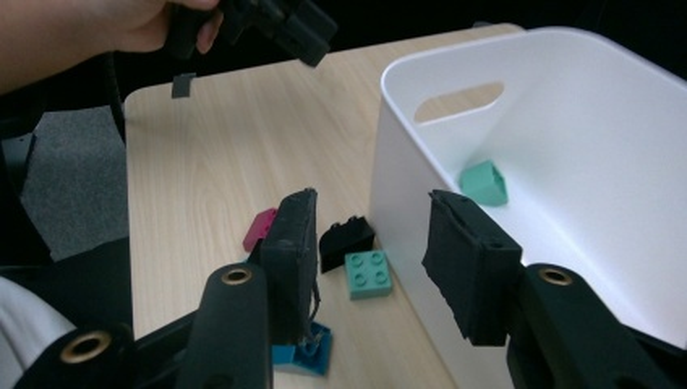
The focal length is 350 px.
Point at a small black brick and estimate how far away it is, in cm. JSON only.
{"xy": [349, 242], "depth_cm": 27.4}
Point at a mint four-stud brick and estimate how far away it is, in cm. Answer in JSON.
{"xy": [368, 273], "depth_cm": 27.1}
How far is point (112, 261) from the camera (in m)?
0.367
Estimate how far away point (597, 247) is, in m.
0.293
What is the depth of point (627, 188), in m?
0.259
